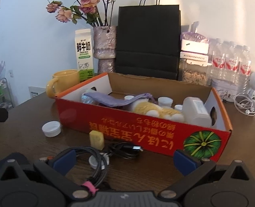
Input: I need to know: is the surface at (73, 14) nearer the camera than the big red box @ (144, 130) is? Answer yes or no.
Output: No.
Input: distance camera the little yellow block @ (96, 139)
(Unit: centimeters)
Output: 24.2 cm.
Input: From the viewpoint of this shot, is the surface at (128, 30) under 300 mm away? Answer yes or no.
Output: No.
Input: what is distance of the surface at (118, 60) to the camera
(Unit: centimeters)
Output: The camera is 62.3 cm from the surface at (118, 60).
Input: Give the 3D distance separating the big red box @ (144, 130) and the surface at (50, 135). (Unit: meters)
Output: 0.192 m
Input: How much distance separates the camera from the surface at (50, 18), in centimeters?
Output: It's 80.4 cm away.
